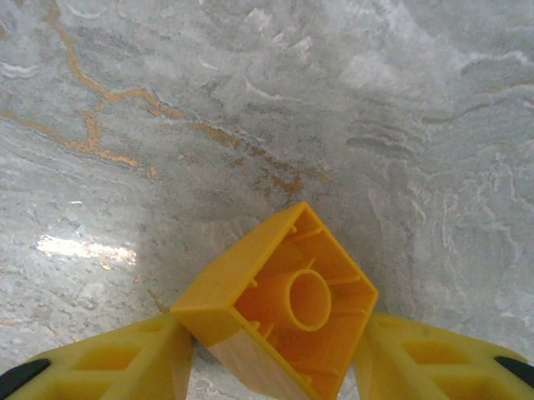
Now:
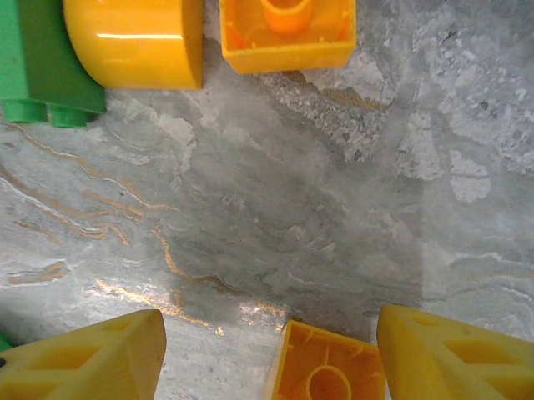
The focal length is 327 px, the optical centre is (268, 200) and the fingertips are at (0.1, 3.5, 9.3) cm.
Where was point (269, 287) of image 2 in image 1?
[221, 106]
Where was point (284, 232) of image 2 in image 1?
[241, 19]
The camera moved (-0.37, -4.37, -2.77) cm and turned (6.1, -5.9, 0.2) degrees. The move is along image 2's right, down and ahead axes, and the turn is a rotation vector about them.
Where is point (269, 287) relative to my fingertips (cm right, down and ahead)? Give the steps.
Same point in image 1: (221, 106)
Lens distortion: small
Corrected for the turn = (221, 106) rotated by (-6.1, 5.9, -0.2) degrees = (255, 144)
Shift in y = 144 - 287 = -143 px
Pixels from centre = 144 - 200 = -56 px
Depth = (focal length * move down - pixels from centre * move ahead) / shift = (327 * (-4.37) - (-56) * (-2.77)) / (-143) = (-1428.99 - 155.12) / (-143) = -1584.11 / (-143) = 11.1 cm
Right of the camera = (x - centre x) * depth / focal length = (269 - 268) * 11.1 / 327 = 0.0 cm
Down from the camera = (y - centre y) * depth / focal length = (287 - 200) * 11.1 / 327 = 3.0 cm
Offset = (right, down, depth) - fingertips = (0.0, 3.0, 11.1) - (0.1, 3.5, 9.3) = (-0.1, -0.5, 1.8) cm
Is that point where the fingertips would close? no
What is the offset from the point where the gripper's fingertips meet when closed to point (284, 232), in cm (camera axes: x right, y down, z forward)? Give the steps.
Same point in image 1: (241, 19)
Lens distortion: small
Corrected for the turn = (241, 19) rotated by (-6.1, 5.9, -0.2) degrees = (275, 63)
Shift in y = 63 - 232 = -169 px
Pixels from centre = 63 - 200 = -137 px
Depth = (focal length * move down - pixels from centre * move ahead) / shift = (327 * (-4.37) - (-137) * (-2.77)) / (-169) = (-1428.99 - 379.49) / (-169) = -1808.48 / (-169) = 10.7 cm
Right of the camera = (x - centre x) * depth / focal length = (284 - 268) * 10.7 / 327 = 0.5 cm
Down from the camera = (y - centre y) * depth / focal length = (232 - 200) * 10.7 / 327 = 1.0 cm
Offset = (right, down, depth) - fingertips = (0.5, 1.0, 10.7) - (0.1, 3.5, 9.3) = (0.4, -2.5, 1.4) cm
Is that point where the fingertips would close? no
